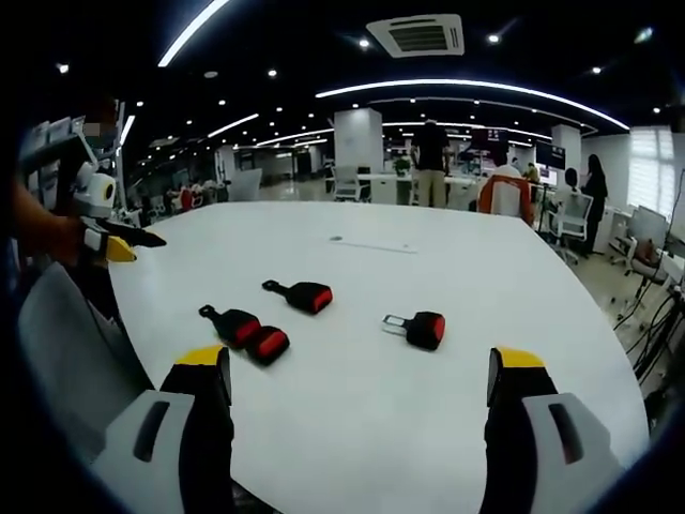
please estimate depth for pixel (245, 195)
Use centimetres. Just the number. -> 170.4
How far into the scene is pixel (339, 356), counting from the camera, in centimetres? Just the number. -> 26.9
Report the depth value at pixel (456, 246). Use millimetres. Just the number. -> 607
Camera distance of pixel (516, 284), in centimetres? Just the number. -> 38.9
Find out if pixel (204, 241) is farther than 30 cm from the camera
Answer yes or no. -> Yes
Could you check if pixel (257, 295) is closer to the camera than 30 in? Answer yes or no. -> Yes
